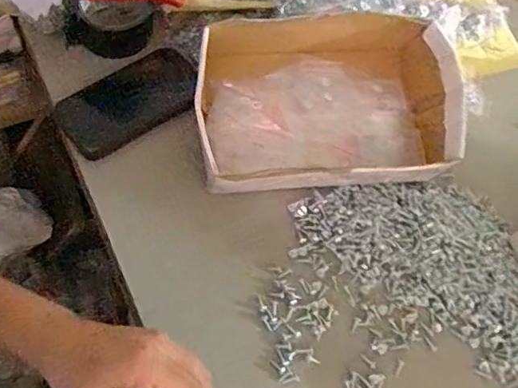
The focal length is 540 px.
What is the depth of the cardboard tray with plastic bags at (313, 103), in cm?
54.5
